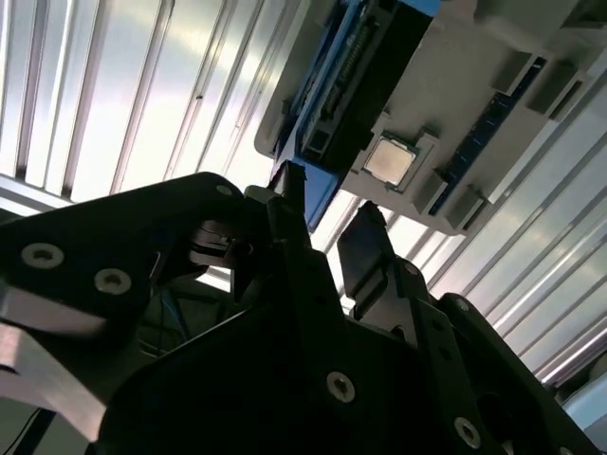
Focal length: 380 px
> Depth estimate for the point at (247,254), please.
About 4.5 inches
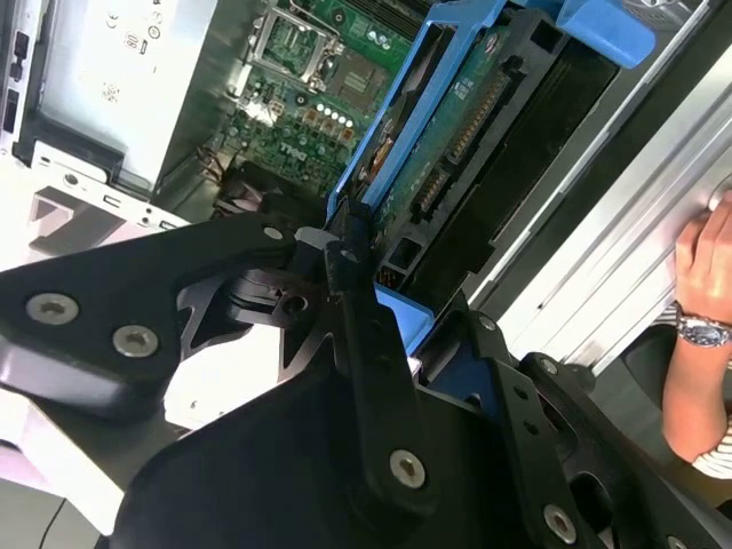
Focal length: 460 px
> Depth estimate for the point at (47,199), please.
About 16.7 inches
